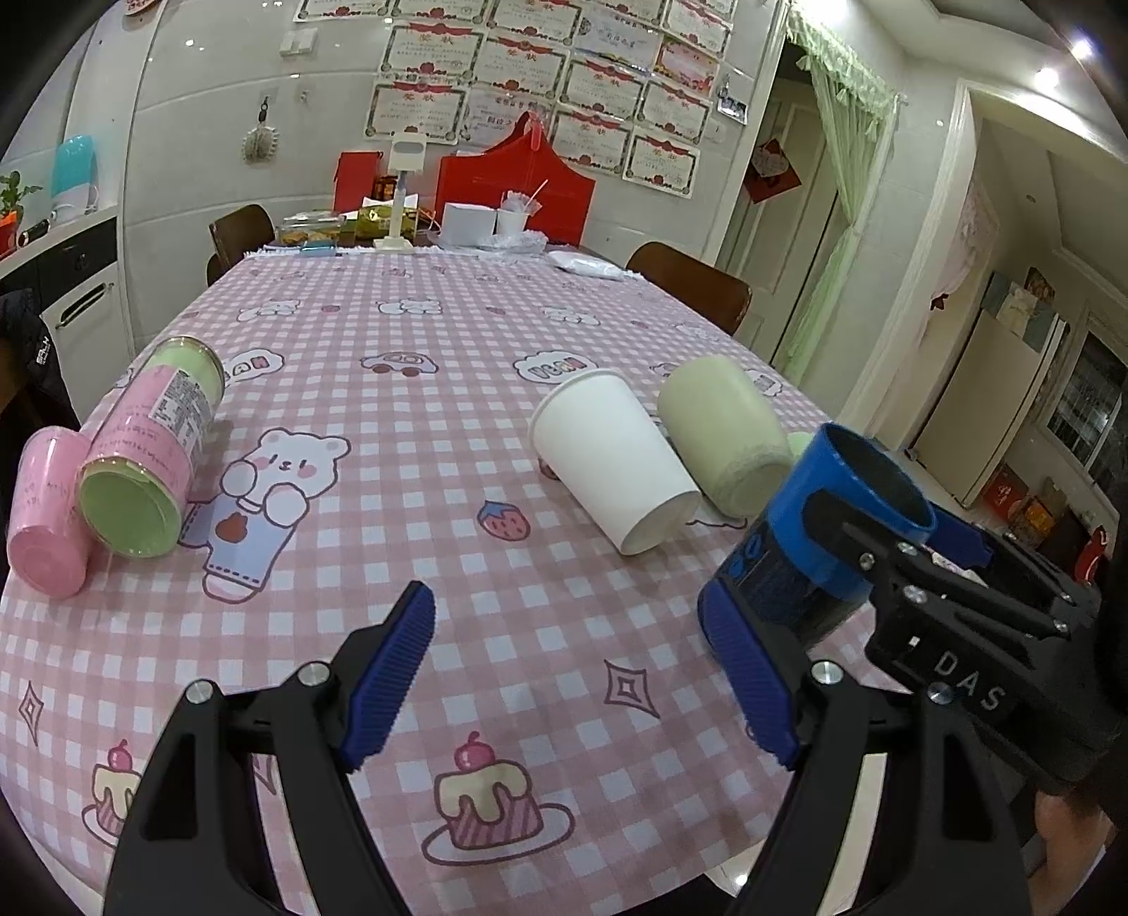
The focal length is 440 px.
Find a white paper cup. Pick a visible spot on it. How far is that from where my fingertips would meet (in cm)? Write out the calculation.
Where the fingertips would meet: at (567, 585), depth ~ 13.1 cm
White paper cup: at (589, 430), depth ~ 22.5 cm
Ahead = object depth - fingertip depth = 22.5 - 13.1 = 9.4 cm
Right of the fingertips ~ 1.2 cm
Down from the fingertips ~ -5.6 cm
Total distance = sqrt(ahead**2 + right**2 + down**2) = sqrt(9.4**2 + 1.2**2 + (-5.6)**2) = 11.0 cm
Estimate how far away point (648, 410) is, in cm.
38.3
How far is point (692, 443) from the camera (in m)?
0.28
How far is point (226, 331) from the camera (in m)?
0.33
